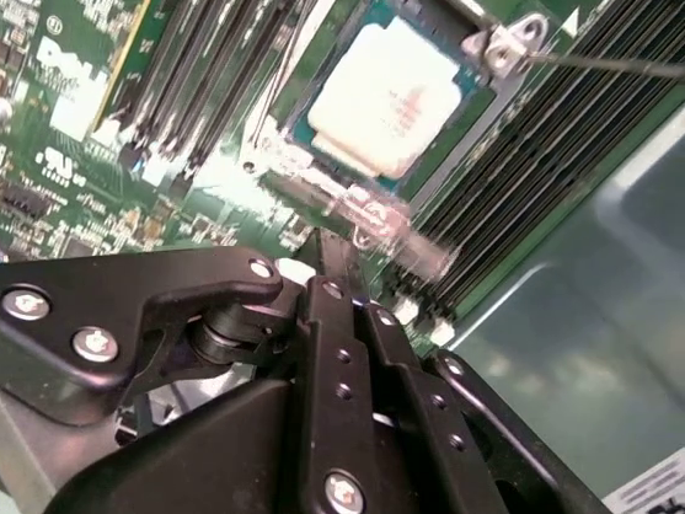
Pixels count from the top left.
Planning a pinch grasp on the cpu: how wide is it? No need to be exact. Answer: around 43 mm
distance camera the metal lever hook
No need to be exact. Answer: around 164 mm
